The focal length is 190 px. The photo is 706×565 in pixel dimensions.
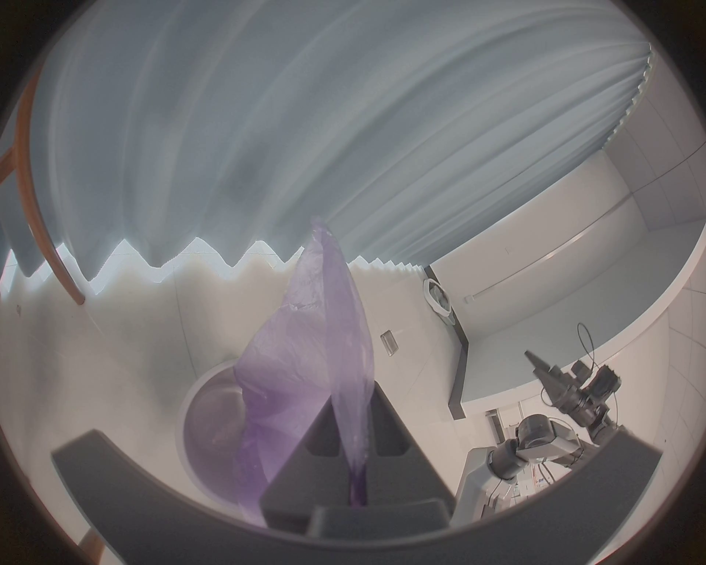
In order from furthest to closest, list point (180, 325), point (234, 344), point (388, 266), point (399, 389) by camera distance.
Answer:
point (388, 266) → point (399, 389) → point (234, 344) → point (180, 325)

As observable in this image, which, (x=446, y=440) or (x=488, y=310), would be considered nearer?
(x=446, y=440)

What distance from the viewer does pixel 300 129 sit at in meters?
0.247

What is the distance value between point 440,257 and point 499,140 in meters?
1.383

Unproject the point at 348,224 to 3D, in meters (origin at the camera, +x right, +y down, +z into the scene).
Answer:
(-0.016, -0.202, 0.651)

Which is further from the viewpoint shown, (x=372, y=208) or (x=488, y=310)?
(x=488, y=310)

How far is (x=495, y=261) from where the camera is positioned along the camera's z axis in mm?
1548

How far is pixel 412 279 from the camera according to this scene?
1558mm

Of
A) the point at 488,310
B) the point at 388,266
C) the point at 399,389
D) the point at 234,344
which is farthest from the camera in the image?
the point at 488,310

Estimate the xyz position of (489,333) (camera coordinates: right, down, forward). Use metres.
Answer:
(1.422, 0.528, 1.679)

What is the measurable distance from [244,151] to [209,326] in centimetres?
39.9

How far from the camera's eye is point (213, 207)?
1.128ft

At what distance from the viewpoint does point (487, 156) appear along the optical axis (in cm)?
52.9

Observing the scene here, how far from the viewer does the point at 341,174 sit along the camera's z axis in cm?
43.4

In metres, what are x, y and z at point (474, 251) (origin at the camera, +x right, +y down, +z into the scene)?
(1.169, -0.303, 1.617)

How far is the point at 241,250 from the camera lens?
44.7cm

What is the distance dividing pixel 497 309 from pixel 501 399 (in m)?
1.031

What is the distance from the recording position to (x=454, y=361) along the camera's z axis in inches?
56.58

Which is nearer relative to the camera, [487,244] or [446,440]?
[446,440]

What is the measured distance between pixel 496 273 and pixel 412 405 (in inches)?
58.99

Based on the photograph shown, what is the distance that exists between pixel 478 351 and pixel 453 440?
35.11 inches

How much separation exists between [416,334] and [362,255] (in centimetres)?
61.4

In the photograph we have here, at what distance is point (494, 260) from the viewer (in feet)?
5.085
